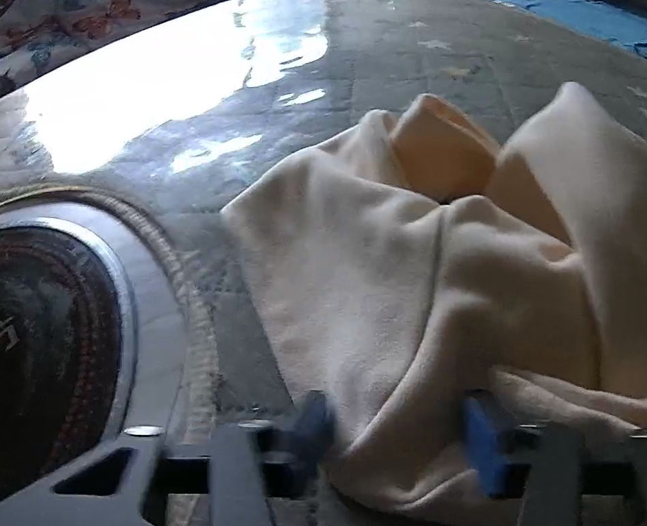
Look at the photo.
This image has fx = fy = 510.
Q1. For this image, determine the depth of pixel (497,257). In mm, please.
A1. 161mm

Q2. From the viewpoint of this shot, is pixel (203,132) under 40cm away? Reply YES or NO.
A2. YES

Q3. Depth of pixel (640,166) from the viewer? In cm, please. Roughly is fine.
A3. 16cm

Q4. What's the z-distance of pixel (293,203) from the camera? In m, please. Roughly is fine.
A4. 0.23m

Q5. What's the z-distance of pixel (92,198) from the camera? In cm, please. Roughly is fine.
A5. 29cm

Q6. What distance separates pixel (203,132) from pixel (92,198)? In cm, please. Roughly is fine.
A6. 9cm

